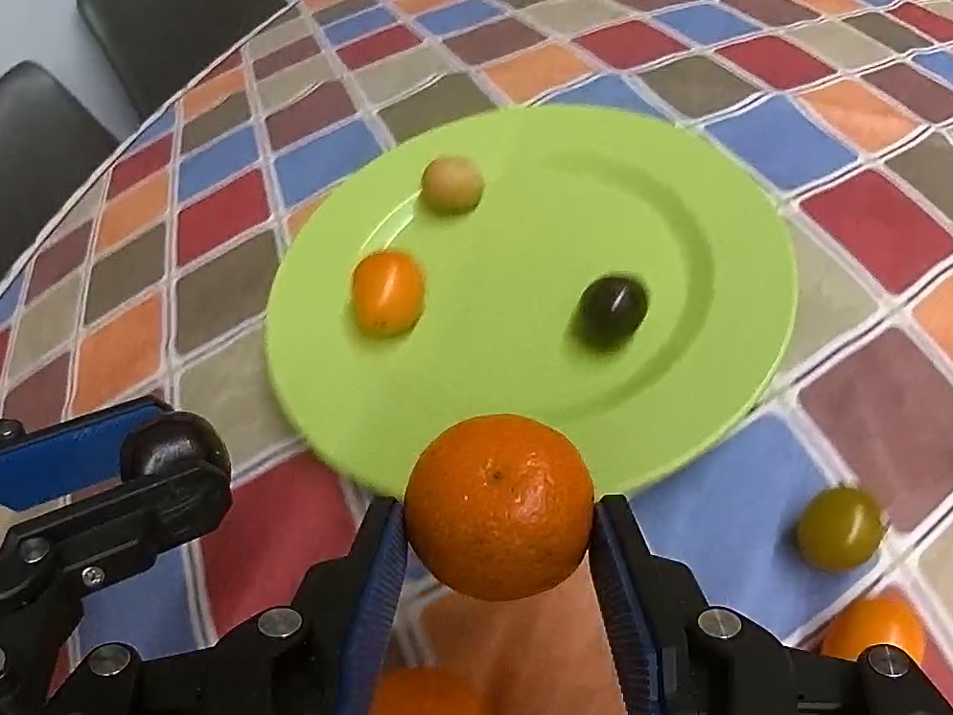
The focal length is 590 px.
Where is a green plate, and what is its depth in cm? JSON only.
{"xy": [592, 191], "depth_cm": 27.5}
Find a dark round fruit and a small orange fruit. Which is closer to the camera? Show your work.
Dark round fruit: at (614, 303), depth ≈ 20.7 cm
Small orange fruit: at (497, 497), depth ≈ 10.9 cm
Depths: 10.9 < 20.7
Closer to the camera: small orange fruit
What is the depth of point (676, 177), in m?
0.258
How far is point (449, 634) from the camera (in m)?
0.173
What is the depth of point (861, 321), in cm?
21.3
